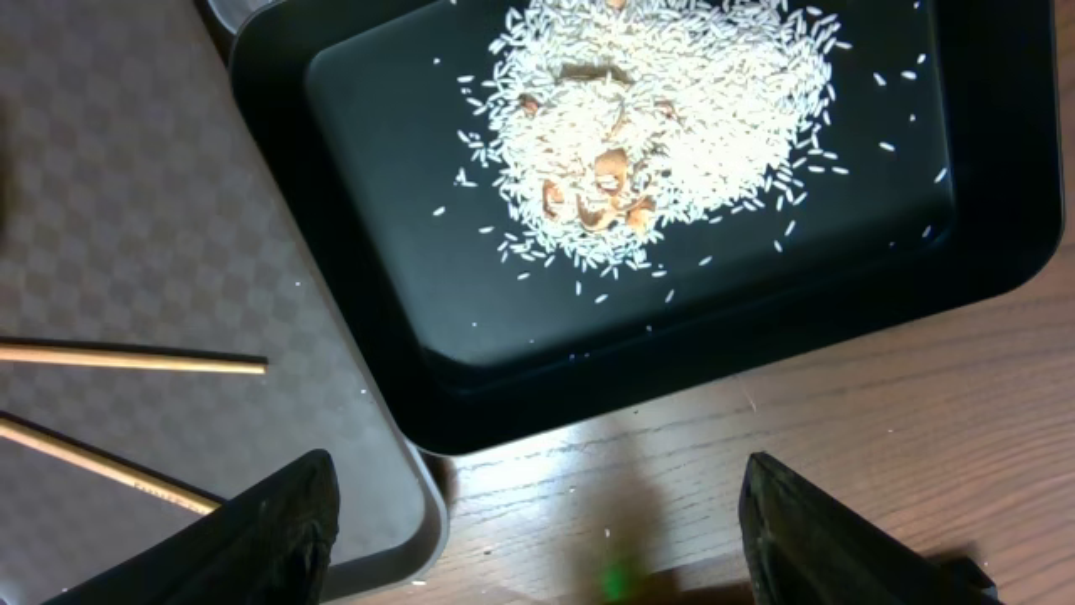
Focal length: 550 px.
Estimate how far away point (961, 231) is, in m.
0.239
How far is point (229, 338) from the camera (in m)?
0.267
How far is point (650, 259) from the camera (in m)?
0.249
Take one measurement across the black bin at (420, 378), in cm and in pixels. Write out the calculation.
Real size ≈ 29.4 cm
Edges: (299, 227), (1062, 227)
Apparent size = 1062 − 299 = 763 px
